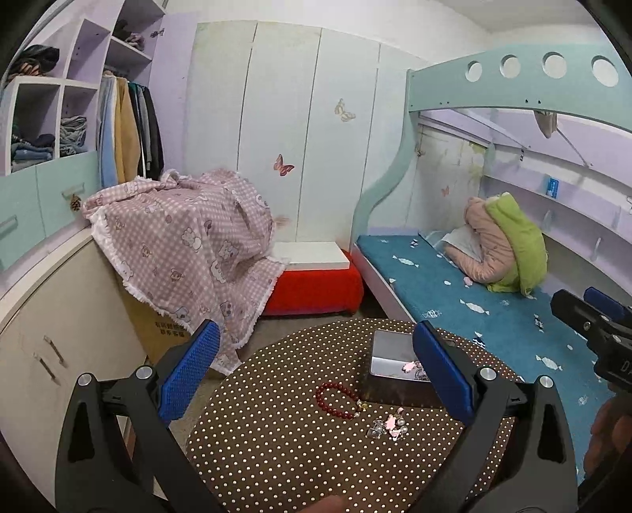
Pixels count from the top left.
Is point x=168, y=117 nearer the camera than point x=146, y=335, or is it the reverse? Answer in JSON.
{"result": "point x=146, y=335"}
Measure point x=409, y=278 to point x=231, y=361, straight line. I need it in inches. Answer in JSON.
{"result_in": 37.0}
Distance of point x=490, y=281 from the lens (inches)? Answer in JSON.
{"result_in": 44.3}
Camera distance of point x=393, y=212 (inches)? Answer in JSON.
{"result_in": 64.6}
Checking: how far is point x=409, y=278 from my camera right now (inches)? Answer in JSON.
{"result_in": 46.9}
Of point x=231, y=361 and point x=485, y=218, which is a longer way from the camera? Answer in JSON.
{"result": "point x=485, y=218"}
